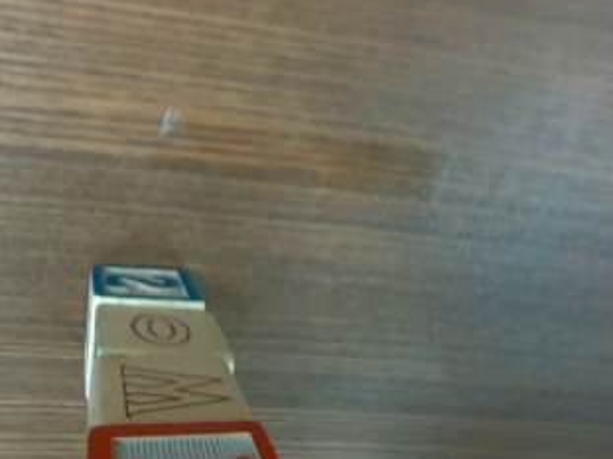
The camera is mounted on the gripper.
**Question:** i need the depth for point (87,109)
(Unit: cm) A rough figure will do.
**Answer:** Roughly 17 centimeters from the viewpoint.

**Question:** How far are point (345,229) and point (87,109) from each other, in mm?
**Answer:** ~86 millimeters

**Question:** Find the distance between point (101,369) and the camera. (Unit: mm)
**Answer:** Depth: 122 millimeters.

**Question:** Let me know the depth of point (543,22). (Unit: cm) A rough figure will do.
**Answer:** Approximately 21 centimeters.

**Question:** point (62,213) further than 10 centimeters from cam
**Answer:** Yes

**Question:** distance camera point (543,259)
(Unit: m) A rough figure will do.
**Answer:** I'd say 0.23 meters.

